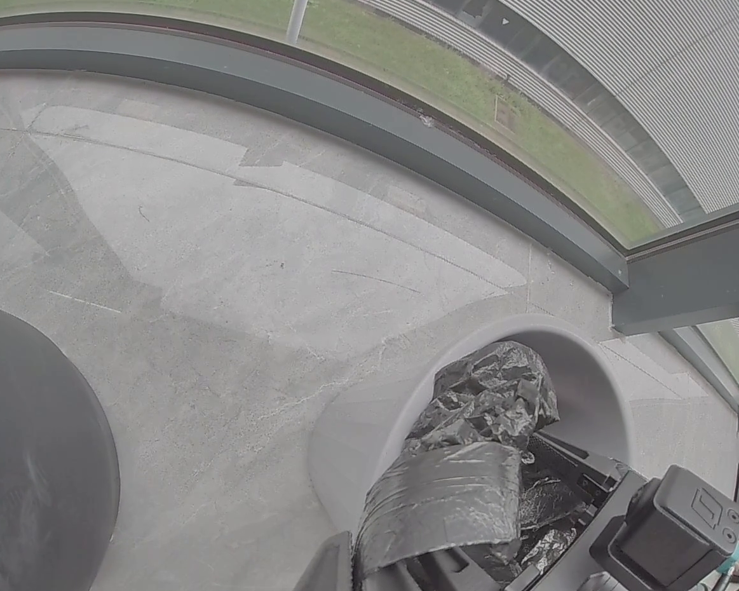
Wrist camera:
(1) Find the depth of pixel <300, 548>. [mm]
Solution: ~291 millimetres
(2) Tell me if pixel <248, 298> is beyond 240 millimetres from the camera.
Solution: yes
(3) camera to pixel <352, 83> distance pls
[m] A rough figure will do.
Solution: ~0.43 metres
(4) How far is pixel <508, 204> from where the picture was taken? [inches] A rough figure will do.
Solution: ~20 inches
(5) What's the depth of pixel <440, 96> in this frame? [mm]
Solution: ~445 millimetres
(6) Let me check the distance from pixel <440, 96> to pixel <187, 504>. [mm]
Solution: ~598 millimetres
